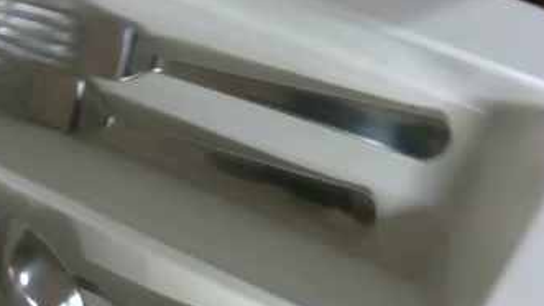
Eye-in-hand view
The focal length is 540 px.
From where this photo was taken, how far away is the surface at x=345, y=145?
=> About 22.5 centimetres.
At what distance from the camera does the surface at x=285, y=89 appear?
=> About 22.5 centimetres.
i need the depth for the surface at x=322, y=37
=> About 21.8 centimetres.
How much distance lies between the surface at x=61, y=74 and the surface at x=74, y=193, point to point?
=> About 6.3 centimetres.
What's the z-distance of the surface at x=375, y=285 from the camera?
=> About 21.6 centimetres.
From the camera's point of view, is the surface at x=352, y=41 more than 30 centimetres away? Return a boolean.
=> False
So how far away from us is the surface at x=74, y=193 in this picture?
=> About 20.3 centimetres.
